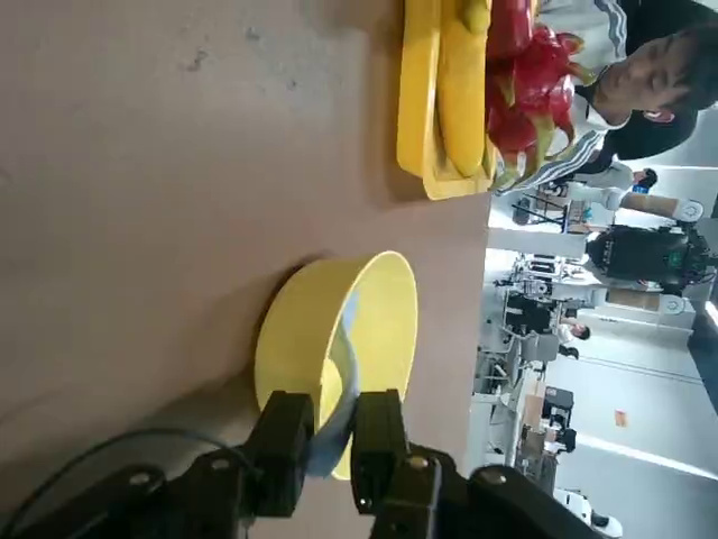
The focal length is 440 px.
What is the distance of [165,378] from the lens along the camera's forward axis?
16.4 cm

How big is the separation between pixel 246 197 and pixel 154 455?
0.360 feet

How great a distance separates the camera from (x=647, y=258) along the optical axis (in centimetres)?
188.7

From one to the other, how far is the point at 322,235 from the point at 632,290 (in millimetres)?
2178

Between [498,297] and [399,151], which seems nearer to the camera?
[399,151]

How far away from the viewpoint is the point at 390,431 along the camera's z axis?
122mm

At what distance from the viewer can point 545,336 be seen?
524.5cm

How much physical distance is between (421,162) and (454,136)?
102 mm

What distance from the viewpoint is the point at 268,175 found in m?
0.201

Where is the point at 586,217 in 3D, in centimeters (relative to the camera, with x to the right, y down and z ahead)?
(273.6, -69.5, 527.9)

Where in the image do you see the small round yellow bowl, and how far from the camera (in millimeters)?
(293,332), 194 millimeters

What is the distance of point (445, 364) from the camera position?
1.866ft

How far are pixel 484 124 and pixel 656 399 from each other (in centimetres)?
666.5

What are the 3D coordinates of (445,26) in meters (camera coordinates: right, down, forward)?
(0.056, -0.167, 0.290)

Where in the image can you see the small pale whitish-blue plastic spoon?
(352,385)

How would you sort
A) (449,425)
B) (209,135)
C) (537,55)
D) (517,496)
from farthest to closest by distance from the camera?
(449,425) → (537,55) → (209,135) → (517,496)

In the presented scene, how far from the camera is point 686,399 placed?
18.277ft

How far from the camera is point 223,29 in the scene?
0.165m
